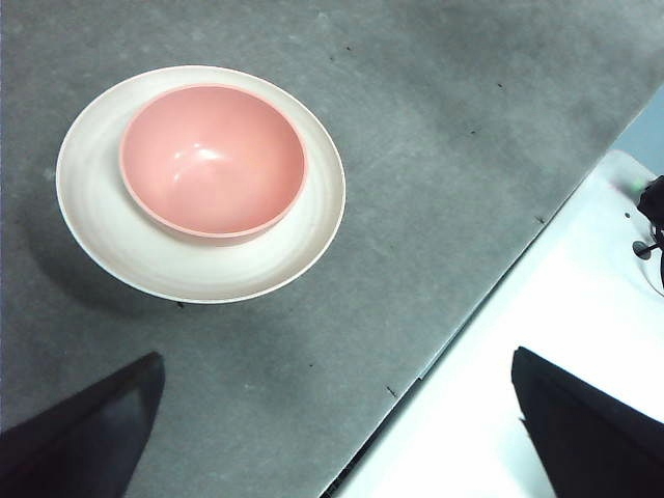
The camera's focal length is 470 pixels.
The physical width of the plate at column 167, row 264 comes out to 19.8cm.
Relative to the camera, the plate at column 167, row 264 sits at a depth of 32.6cm.
